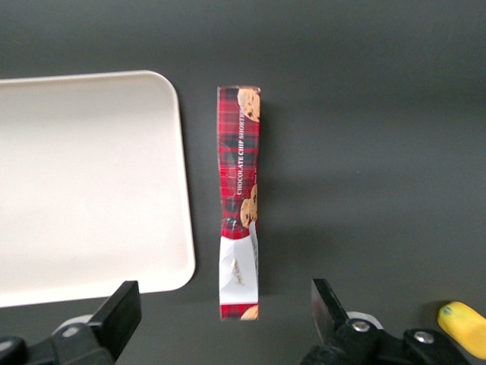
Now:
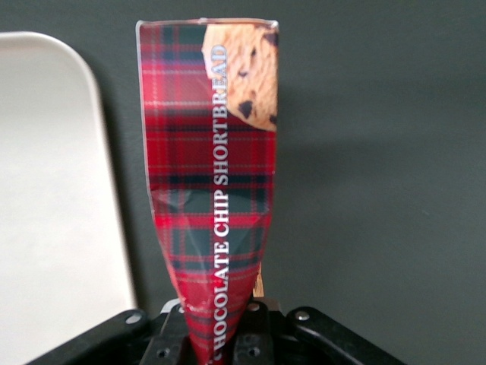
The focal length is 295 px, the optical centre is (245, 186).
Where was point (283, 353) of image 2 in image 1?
on the gripper
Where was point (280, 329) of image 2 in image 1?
on the gripper
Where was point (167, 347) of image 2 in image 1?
on the gripper
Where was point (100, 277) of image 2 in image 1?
[182, 195]
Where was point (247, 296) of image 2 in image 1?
on the gripper
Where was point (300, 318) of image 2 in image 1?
on the gripper
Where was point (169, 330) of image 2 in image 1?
on the gripper
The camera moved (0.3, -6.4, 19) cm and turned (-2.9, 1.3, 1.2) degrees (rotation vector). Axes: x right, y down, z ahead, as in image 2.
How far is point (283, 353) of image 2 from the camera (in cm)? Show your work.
Same point in image 1: it moves with the camera, so can't triangulate
Estimated depth ~ 10.7 cm
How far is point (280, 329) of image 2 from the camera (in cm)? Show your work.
Same point in image 1: it moves with the camera, so can't triangulate
Estimated depth ~ 10.9 cm
